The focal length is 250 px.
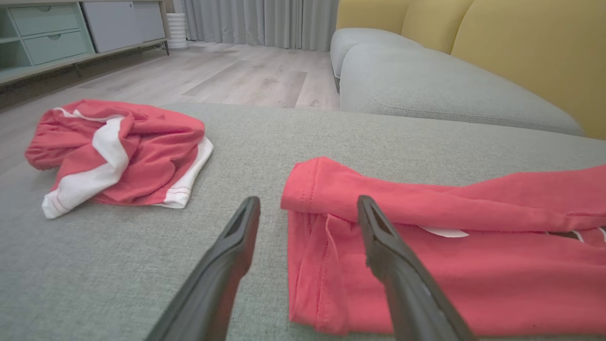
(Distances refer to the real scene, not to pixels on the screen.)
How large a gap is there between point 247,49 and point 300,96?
1942 millimetres

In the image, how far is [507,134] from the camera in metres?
0.34

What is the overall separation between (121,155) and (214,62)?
2.52m

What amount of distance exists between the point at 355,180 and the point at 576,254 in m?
0.16

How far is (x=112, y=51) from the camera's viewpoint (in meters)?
1.86

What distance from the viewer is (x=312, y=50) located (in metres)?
3.39

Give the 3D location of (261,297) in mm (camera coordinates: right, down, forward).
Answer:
(-24, 74, 139)

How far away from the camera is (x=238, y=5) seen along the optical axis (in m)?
3.23

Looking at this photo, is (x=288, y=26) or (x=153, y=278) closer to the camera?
(x=153, y=278)

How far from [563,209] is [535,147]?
0.560ft

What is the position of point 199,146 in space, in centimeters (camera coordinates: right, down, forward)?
(-10.5, -2.5, 25.3)

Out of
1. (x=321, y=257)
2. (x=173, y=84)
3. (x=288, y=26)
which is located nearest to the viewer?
(x=321, y=257)

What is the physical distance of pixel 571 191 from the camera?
0.19 m

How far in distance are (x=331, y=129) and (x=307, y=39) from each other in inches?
135.62

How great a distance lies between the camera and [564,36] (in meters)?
0.70

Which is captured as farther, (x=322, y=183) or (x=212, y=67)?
(x=212, y=67)

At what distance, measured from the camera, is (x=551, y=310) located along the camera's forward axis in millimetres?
124

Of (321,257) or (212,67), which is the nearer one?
(321,257)

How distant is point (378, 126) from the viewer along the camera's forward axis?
1.110 feet

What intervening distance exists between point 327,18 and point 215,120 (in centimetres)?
342.0

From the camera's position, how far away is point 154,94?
5.019ft

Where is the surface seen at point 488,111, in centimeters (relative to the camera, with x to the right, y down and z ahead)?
(43.0, -13.8, 56.1)

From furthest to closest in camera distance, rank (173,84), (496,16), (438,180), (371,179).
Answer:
1. (173,84)
2. (496,16)
3. (438,180)
4. (371,179)
